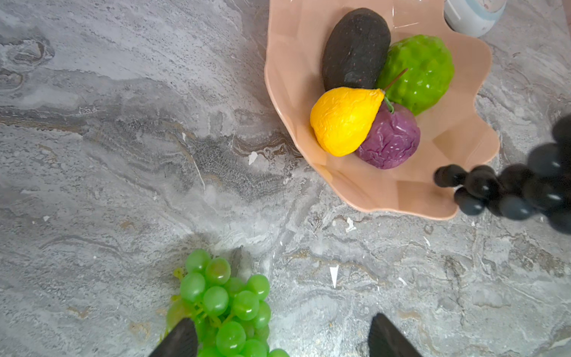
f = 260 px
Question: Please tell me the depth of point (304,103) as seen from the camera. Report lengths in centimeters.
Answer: It's 24.2 centimeters away.

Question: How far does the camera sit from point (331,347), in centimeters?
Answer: It's 23.7 centimeters away.

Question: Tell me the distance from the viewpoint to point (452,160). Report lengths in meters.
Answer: The depth is 0.264 meters.

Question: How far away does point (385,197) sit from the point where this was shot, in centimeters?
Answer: It's roughly 23.0 centimeters from the lens.

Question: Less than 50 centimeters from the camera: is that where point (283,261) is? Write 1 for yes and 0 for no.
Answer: 1

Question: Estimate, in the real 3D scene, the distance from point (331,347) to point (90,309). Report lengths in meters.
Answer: Roughly 0.201 meters.

